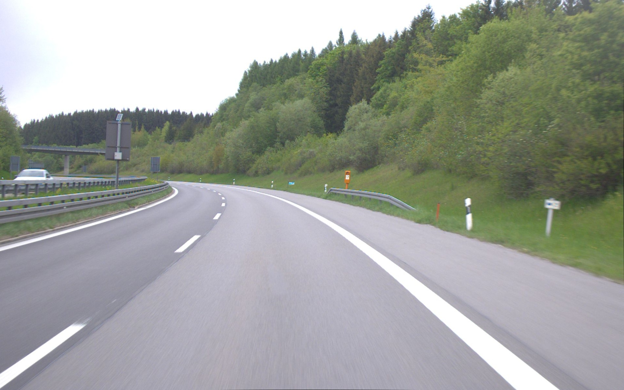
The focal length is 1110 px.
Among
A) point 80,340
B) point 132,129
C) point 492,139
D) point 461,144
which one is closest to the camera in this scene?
point 80,340

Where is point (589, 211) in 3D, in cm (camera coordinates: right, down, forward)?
(887, 64, 3534)

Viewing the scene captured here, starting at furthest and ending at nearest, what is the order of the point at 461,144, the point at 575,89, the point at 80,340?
the point at 461,144
the point at 575,89
the point at 80,340

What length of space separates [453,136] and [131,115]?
23146 millimetres

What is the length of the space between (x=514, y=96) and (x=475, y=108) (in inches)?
393

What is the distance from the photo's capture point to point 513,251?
917 inches

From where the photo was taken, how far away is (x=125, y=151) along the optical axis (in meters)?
65.1

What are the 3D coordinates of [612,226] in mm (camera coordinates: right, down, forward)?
(8168, 945, 30069)

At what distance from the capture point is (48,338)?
10544 mm

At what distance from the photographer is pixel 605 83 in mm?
37710

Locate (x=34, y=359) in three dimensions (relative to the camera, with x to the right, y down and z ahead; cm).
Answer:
(-231, 141, 934)

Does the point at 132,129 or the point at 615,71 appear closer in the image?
the point at 615,71

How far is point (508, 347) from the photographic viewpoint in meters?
9.99

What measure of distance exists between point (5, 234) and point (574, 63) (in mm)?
28059

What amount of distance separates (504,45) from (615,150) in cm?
3535

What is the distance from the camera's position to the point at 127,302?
13464 mm

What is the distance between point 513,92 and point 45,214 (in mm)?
36028

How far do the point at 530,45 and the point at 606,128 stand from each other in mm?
33587

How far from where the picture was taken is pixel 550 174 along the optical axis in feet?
131

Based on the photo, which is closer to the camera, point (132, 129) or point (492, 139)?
point (492, 139)

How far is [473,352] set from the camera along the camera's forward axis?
31.9 ft

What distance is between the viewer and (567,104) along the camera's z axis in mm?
45115

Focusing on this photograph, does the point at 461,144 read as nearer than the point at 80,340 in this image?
No
